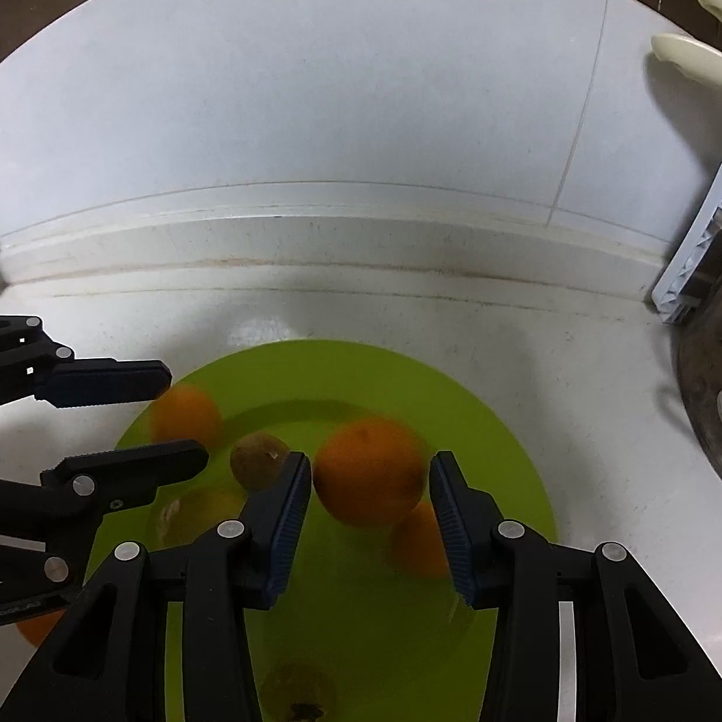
Hey, in this wrist-cam shot, is the bigger orange near (369, 469) down or up from the green plate near (399, 646)? Answer: up
In this gripper camera view, is the bigger orange near (369, 469) too wide to fit between fingers that open to 5 centimetres? Answer: no
